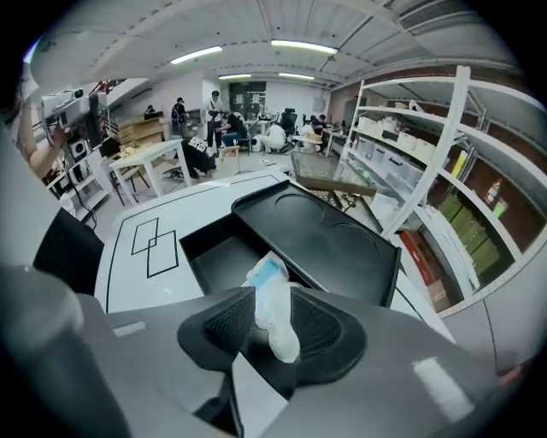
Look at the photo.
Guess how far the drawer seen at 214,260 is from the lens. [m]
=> Maybe 0.194m.
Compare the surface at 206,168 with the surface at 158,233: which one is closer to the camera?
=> The surface at 158,233 is nearer.
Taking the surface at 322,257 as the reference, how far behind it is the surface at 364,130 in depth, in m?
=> Estimated 1.513m.
